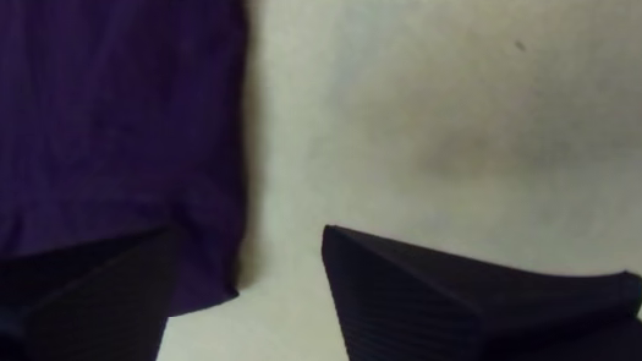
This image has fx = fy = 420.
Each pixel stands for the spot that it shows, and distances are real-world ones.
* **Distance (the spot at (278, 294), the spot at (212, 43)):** 10 cm
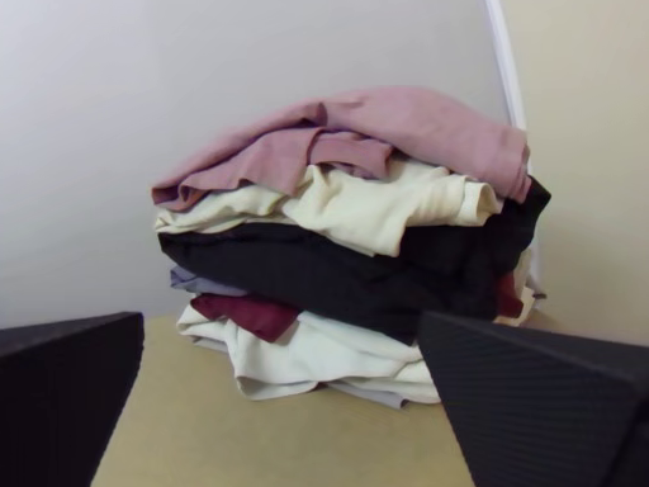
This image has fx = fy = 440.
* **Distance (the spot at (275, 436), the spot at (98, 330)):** 24 cm
